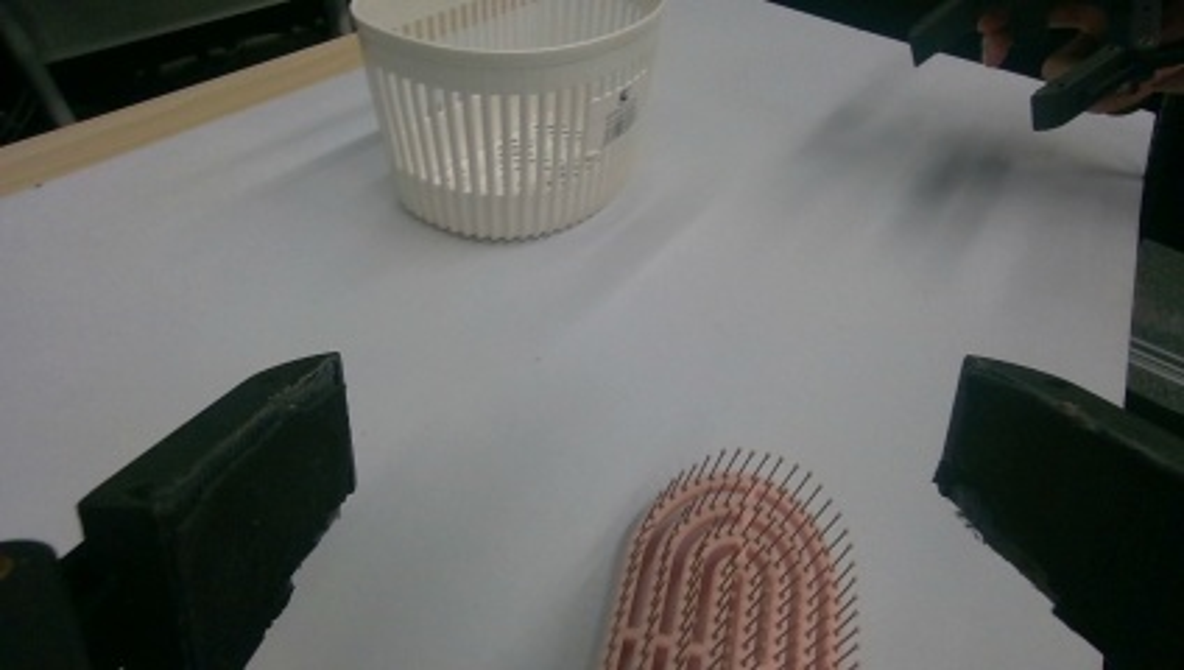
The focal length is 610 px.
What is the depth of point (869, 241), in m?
0.352
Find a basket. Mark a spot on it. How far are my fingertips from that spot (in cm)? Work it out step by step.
Where the fingertips would meet: pixel (643, 375), depth ~ 11.4 cm
Basket: pixel (506, 76), depth ~ 24.6 cm
Ahead = object depth - fingertip depth = 24.6 - 11.4 = 13.2 cm
Right of the fingertips ~ -4.4 cm
Down from the fingertips ~ -11.3 cm
Distance = sqrt(ahead**2 + right**2 + down**2) = sqrt(13.2**2 + (-4.4)**2 + (-11.3)**2) = 17.9 cm
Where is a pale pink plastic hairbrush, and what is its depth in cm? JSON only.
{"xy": [738, 573], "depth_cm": 19.7}
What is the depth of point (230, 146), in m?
0.365
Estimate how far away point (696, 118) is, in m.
0.438
